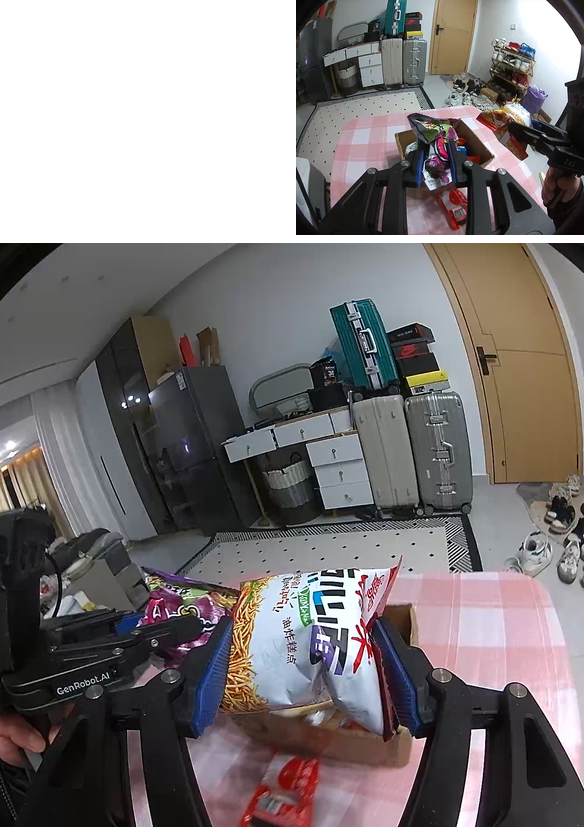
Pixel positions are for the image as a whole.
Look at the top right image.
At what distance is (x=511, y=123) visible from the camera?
173 mm

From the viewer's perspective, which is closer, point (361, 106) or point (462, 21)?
point (361, 106)

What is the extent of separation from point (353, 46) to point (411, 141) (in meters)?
2.093

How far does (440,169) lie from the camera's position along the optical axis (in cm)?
9.8

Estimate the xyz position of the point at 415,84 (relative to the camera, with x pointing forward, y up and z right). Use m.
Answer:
(2.145, 0.586, -0.434)

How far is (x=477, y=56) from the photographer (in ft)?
8.247

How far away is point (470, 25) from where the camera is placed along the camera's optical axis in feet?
6.955

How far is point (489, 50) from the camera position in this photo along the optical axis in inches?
81.17

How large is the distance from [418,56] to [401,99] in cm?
84.1

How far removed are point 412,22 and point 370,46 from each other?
2.971ft

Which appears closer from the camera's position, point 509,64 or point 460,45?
point 509,64

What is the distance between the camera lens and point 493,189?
58 mm

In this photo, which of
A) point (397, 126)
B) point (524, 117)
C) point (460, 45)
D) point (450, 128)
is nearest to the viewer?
point (450, 128)

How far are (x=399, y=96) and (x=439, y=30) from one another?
5.897ft

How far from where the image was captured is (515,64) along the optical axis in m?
1.335

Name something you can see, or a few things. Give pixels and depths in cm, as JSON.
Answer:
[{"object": "red packet", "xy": [454, 204], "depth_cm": 25.7}, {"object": "shoe rack", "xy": [512, 66], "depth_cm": 141.4}, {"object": "open cardboard box", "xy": [476, 142], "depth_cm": 35.7}, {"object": "pink checked cloth", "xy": [367, 137], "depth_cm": 45.1}]

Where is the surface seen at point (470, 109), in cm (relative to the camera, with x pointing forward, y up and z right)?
(72.7, 2.8, 22.9)

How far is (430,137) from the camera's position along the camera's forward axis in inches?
4.24
